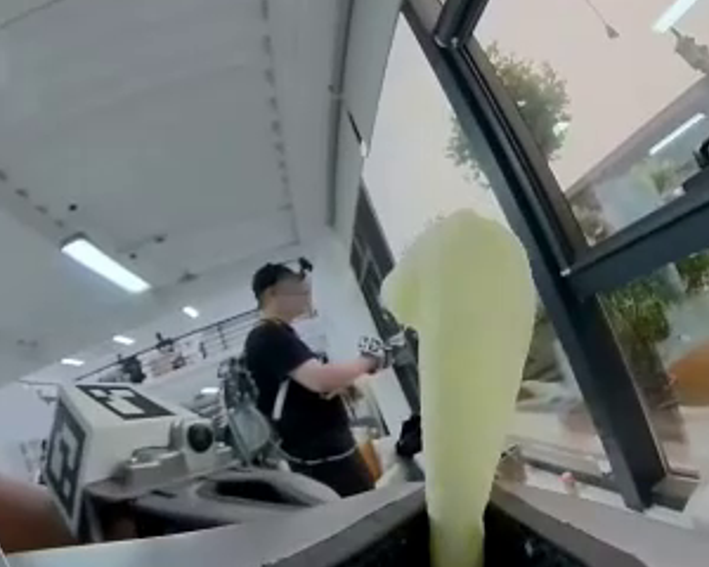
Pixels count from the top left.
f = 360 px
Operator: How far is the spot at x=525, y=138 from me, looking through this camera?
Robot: The depth is 80.9 cm.
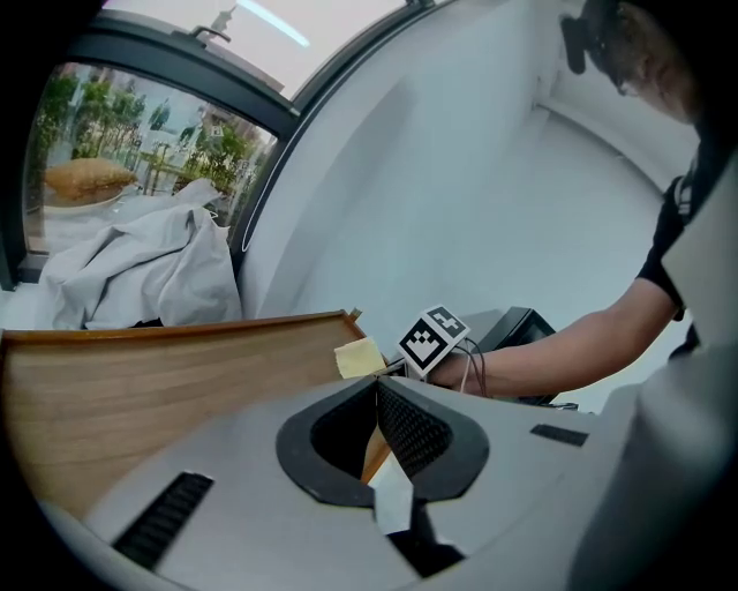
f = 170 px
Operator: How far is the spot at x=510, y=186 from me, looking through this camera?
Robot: The depth is 83.9 cm.
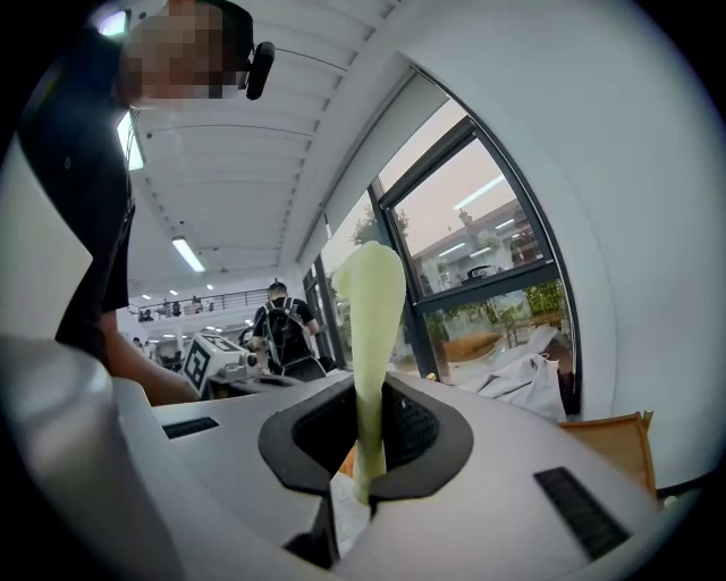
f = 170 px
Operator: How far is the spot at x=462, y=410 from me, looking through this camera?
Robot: The depth is 6.3 cm.
